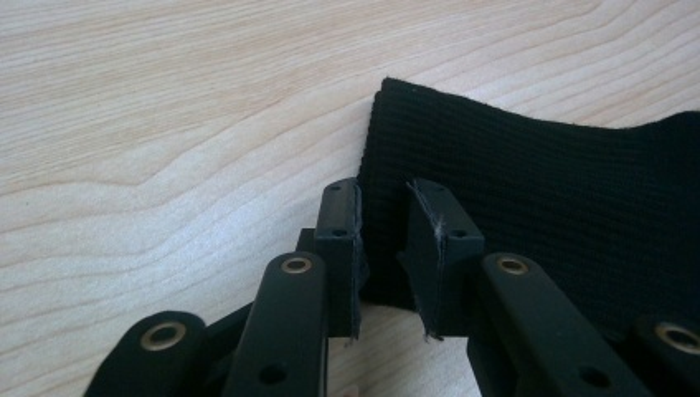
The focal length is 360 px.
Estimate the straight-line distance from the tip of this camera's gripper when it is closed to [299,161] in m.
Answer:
0.039

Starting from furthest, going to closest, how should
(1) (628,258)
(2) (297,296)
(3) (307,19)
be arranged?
1. (3) (307,19)
2. (1) (628,258)
3. (2) (297,296)

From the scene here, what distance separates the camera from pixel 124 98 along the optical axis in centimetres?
13.8

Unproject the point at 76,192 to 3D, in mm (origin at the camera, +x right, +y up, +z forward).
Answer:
(-93, 2, 121)

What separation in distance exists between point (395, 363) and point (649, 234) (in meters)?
0.098

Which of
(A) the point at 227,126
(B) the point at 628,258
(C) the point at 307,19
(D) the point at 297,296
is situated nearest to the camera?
(D) the point at 297,296

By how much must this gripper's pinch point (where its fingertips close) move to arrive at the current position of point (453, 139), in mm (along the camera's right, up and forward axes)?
(23, 26, 1)

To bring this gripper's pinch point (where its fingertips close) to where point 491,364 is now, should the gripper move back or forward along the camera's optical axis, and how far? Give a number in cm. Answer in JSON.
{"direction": "back", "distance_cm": 4.8}

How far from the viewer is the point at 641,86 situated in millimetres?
154

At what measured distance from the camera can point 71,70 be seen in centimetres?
14.2

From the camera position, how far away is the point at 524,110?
146 millimetres

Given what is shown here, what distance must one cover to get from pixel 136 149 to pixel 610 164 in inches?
6.93

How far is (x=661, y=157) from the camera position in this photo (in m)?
0.137

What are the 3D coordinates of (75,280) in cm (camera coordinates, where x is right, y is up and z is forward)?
(-8.5, -2.5, 11.0)

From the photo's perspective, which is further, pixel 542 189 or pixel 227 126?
pixel 227 126

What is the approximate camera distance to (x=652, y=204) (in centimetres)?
12.6

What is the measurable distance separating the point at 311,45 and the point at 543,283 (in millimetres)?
131

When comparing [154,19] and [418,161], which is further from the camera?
[154,19]

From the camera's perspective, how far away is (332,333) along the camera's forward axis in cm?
7.7

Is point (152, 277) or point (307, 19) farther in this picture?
point (307, 19)

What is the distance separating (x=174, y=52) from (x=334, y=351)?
0.133m

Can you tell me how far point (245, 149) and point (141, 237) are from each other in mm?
45

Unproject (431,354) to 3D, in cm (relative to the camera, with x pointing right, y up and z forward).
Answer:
(2.4, -4.6, 10.6)

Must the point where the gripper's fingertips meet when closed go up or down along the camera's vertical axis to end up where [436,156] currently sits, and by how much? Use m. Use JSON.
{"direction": "up", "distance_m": 0.021}

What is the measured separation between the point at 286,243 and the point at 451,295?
6.1cm

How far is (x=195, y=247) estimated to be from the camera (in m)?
0.116

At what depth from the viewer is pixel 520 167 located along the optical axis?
0.119m
